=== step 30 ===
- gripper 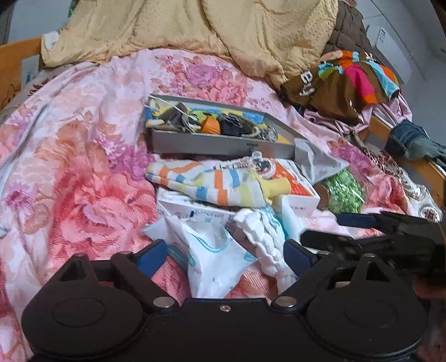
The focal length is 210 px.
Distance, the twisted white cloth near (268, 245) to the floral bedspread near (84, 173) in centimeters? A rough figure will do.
about 19 cm
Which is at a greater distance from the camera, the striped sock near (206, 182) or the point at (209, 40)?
the point at (209, 40)
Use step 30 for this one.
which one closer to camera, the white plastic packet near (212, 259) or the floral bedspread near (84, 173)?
the white plastic packet
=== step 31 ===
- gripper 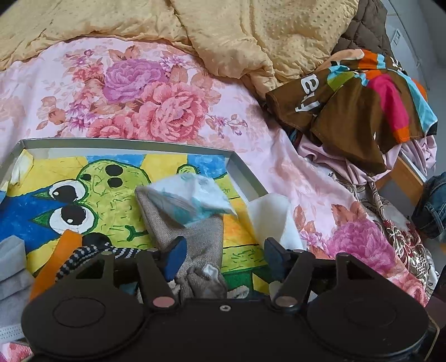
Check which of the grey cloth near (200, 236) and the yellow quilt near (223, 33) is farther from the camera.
the yellow quilt
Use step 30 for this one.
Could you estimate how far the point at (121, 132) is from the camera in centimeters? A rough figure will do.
about 29 cm
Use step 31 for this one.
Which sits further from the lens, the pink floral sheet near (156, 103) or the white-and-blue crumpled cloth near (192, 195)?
the pink floral sheet
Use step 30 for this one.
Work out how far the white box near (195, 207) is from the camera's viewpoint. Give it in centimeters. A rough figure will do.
about 22 cm
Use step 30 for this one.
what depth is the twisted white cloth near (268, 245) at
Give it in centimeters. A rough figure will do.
about 19 cm
